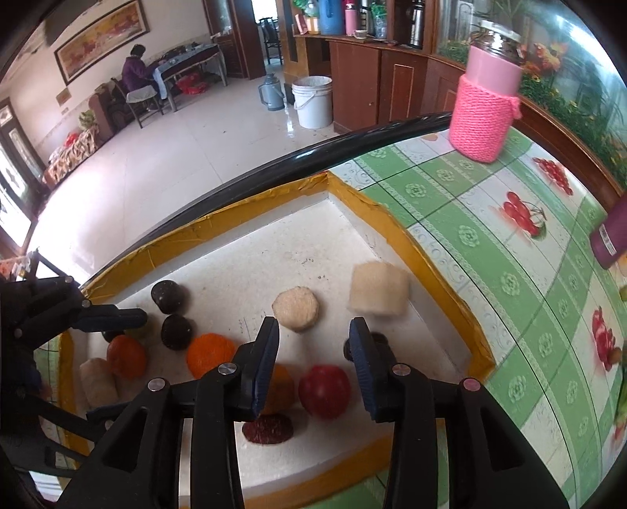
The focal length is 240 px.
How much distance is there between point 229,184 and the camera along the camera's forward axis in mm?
230

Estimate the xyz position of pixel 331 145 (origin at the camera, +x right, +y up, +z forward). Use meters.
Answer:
(0.023, 0.129, 0.247)

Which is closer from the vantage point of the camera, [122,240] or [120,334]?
[120,334]

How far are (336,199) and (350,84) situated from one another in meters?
1.38

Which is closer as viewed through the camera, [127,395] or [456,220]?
[127,395]

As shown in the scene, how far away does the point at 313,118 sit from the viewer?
1560mm

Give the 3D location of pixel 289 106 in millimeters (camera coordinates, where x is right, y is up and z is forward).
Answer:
(-211, 1458, 1929)

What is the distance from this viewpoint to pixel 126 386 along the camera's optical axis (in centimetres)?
13.3

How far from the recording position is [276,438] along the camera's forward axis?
0.10m

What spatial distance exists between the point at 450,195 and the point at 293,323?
194mm

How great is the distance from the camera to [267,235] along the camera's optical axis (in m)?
0.20

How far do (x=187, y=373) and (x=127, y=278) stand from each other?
0.320ft

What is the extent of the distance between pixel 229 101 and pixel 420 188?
9.449 ft

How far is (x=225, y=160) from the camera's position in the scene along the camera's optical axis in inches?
60.58

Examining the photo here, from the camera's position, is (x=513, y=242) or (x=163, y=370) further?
(x=513, y=242)

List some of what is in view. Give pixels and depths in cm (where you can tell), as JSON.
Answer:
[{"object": "disc", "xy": [295, 307], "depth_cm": 14.6}, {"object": "person", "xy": [135, 71]}, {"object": "glossy pale tiled floor", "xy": [165, 165], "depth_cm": 165.7}, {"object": "white bucket", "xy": [312, 101], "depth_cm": 142.4}, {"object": "framed painting", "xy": [103, 39]}, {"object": "table", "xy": [188, 63]}]

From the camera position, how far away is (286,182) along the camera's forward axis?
22.3cm

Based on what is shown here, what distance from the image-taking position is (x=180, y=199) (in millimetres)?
1377
